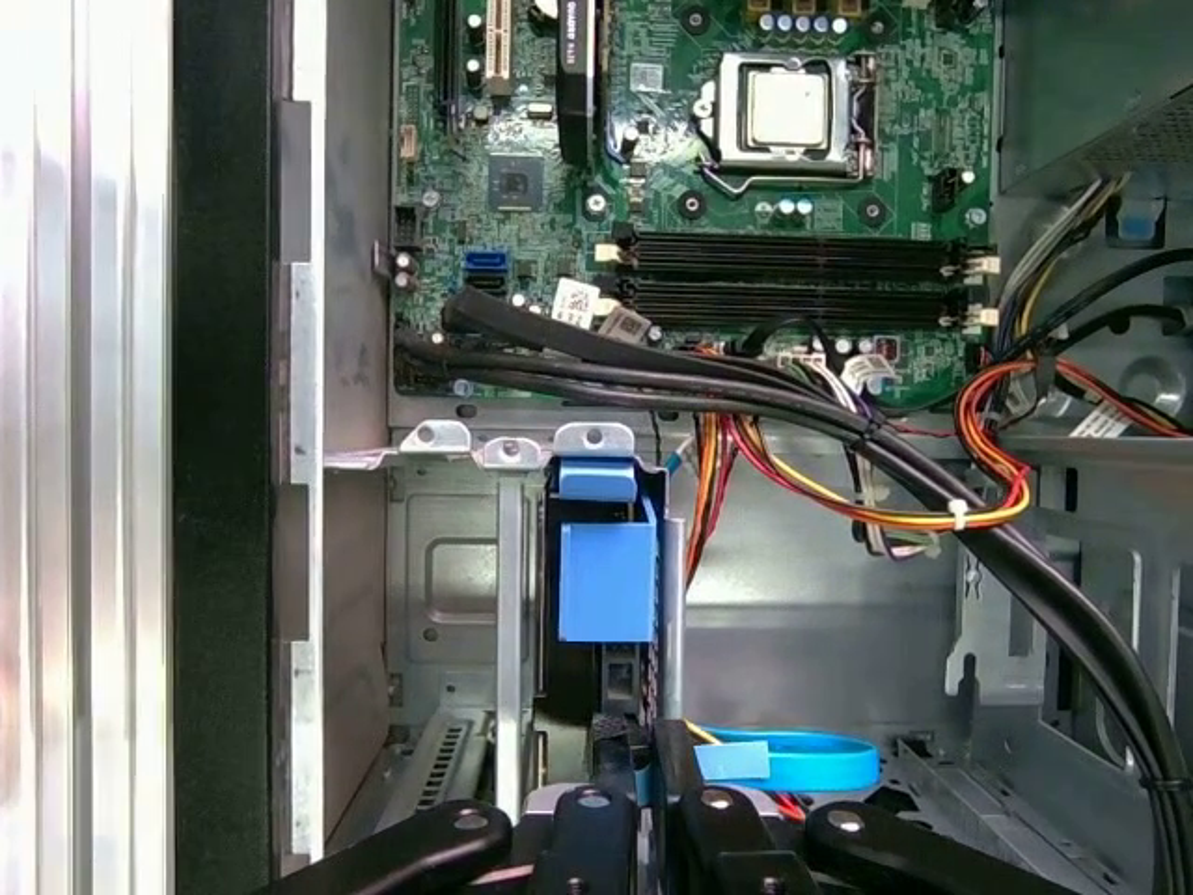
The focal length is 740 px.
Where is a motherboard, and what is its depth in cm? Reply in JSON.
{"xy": [660, 172], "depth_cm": 29.6}
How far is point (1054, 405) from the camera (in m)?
0.28
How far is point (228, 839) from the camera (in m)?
0.14
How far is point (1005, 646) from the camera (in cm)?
26.5
